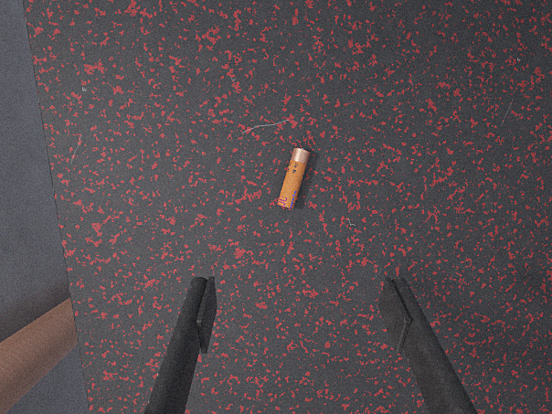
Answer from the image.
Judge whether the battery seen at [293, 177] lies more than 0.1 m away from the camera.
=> Yes.
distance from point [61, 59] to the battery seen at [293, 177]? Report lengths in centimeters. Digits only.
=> 20.7
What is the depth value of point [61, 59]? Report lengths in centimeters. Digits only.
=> 24.5
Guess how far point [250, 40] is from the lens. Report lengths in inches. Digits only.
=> 10.1
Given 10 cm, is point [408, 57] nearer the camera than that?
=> No.
